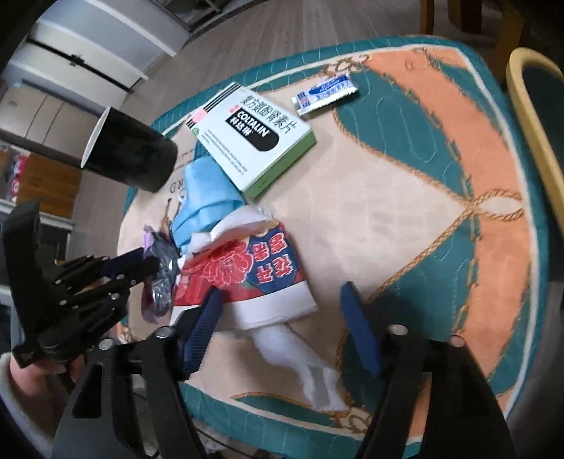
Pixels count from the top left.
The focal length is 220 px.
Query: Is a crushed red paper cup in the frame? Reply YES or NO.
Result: YES
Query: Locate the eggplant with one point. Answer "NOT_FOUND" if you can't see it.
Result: NOT_FOUND
